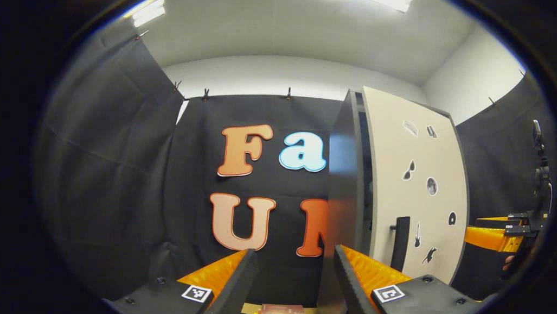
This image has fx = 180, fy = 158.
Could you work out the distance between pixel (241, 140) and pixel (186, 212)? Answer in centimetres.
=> Best guess: 49.8 centimetres.
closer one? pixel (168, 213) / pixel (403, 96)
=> Pixel (168, 213) sits closer.
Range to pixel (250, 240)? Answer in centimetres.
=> The camera is 66.4 centimetres from pixel (250, 240).
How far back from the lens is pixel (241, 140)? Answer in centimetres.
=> The depth is 86.8 centimetres.
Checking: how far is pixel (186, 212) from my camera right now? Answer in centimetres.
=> Looks like 74.5 centimetres.
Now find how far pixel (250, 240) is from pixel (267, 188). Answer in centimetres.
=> Best guess: 27.2 centimetres.
